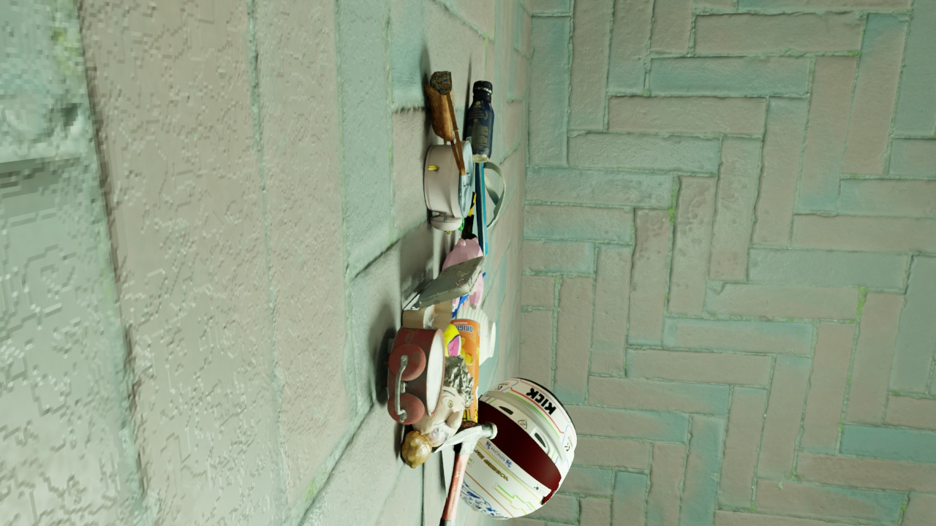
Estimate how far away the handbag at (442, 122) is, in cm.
93.5
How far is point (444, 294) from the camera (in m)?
0.94
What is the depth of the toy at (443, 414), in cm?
94.9
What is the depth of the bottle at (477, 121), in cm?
133.2
